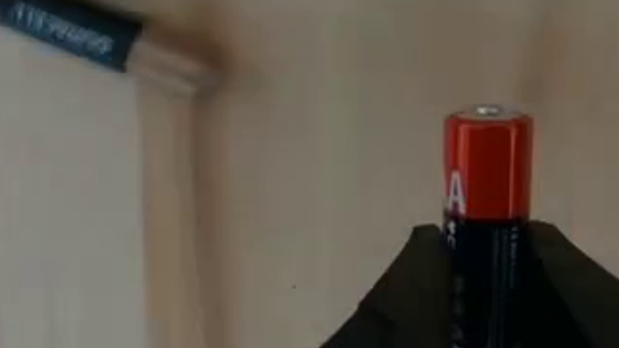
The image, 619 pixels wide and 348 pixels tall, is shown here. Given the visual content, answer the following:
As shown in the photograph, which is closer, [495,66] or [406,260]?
[406,260]

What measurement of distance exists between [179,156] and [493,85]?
0.08 metres

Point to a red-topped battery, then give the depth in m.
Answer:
(489, 248), 0.090 m

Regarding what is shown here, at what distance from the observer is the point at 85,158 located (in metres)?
0.17

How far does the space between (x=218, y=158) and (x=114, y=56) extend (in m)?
0.03

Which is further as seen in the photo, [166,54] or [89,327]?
[89,327]

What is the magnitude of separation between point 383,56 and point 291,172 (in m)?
0.04

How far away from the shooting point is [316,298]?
0.17 m

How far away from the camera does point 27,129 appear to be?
0.558ft

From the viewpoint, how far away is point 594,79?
138 millimetres

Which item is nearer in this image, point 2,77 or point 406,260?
point 406,260

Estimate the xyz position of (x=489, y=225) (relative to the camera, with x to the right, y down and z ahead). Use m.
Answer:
(0.027, 0.008, 0.090)

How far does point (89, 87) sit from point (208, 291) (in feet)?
0.20

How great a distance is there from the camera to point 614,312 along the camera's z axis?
0.07 metres

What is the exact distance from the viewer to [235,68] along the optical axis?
0.15 meters

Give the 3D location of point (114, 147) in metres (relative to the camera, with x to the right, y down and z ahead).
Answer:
(-0.048, -0.007, 0.167)

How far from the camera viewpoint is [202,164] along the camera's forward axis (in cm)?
16.4

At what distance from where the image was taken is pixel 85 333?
0.19 m
